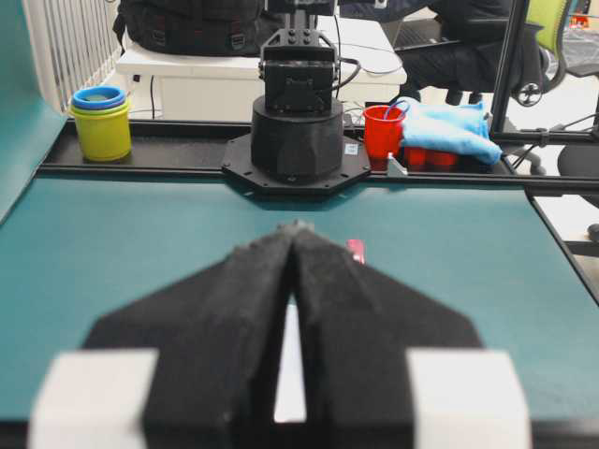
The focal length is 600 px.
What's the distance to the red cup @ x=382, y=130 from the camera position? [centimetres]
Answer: ~84.9cm.
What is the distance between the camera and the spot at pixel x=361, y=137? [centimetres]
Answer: ~93.5cm.
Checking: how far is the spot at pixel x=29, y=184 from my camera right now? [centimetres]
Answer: ~78.9cm.
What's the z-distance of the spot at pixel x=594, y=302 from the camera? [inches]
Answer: ~23.7in.
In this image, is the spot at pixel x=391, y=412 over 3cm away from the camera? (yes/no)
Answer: Yes.
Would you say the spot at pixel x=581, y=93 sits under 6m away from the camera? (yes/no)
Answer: Yes.
